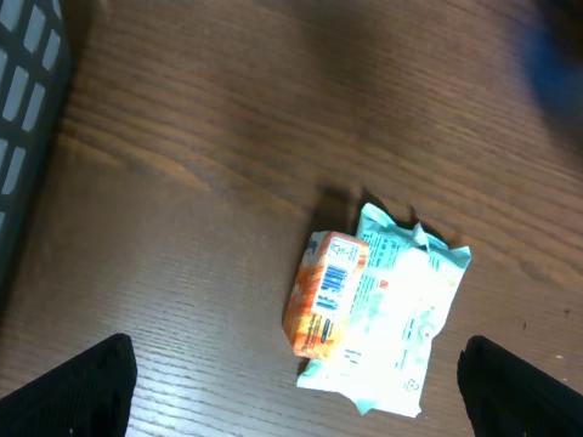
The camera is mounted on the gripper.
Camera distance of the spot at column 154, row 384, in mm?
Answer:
265 millimetres
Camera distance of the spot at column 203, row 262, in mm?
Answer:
273 millimetres
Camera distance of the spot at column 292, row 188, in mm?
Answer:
283 millimetres
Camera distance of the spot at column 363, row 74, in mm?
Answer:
294 millimetres
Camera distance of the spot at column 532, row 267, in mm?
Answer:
303 millimetres
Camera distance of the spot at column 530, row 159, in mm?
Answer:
307 millimetres
